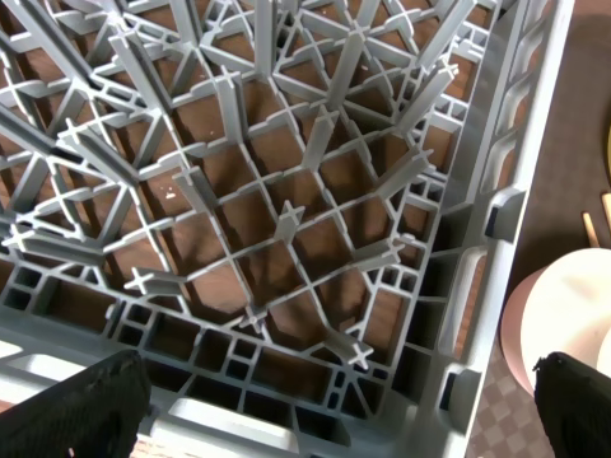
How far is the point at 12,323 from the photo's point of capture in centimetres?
23.4

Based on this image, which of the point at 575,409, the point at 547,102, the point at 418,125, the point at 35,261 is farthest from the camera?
the point at 418,125

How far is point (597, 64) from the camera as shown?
1.108 ft

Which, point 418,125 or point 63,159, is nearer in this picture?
point 63,159

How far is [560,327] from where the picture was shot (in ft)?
0.792

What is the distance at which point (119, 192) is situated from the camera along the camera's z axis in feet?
0.935

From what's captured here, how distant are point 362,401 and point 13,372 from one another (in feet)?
0.616

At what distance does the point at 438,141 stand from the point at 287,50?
0.131 m

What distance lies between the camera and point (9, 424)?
6.7 centimetres

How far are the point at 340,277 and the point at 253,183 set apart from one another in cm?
8.8

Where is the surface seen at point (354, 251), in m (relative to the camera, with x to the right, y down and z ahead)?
(0.034, 0.015, 0.279)

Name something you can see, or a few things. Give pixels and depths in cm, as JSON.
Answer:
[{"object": "rack", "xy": [247, 191], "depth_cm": 28.9}]

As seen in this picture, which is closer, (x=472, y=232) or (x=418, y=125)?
(x=472, y=232)

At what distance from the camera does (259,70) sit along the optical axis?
293mm

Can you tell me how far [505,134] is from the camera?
0.793 feet

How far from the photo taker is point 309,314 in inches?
11.19

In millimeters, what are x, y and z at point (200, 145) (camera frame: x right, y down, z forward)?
(-69, -55, 279)

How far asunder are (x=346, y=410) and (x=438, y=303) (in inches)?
3.68
